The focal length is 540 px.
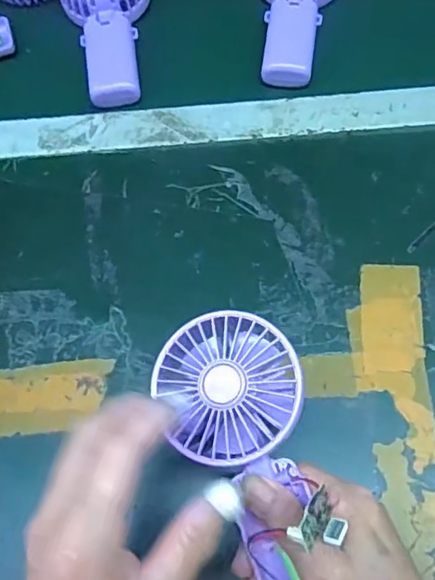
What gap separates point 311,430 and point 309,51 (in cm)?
34.1

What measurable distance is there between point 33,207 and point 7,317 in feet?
0.326

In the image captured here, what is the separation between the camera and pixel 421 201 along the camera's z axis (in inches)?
17.31

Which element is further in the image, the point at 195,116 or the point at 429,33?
the point at 429,33

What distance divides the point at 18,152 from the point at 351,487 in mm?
387

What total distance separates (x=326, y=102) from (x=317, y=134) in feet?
0.106

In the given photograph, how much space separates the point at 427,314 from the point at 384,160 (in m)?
0.143

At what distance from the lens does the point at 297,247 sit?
42.6cm

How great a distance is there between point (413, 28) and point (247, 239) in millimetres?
347

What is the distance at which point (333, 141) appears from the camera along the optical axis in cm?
47.0

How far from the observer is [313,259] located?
1.383ft

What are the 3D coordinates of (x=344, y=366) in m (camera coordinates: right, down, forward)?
(0.091, 0.055, 0.381)

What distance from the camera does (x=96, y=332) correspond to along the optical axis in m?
0.407

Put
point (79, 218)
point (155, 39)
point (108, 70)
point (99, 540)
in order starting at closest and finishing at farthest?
point (99, 540) < point (79, 218) < point (108, 70) < point (155, 39)

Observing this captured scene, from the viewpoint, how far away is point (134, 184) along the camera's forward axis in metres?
0.462

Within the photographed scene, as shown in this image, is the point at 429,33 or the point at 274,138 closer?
the point at 274,138

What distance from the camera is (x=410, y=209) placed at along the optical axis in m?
0.437

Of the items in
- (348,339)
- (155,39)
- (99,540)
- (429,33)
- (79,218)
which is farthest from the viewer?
(155,39)

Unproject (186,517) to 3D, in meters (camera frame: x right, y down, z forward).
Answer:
(-0.014, 0.100, 0.235)

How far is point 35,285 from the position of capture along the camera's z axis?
43.3cm

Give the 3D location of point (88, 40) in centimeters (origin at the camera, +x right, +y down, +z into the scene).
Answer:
(-11.8, -23.0, 50.8)

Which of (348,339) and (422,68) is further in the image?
(422,68)

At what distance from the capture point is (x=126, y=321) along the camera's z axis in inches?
16.07
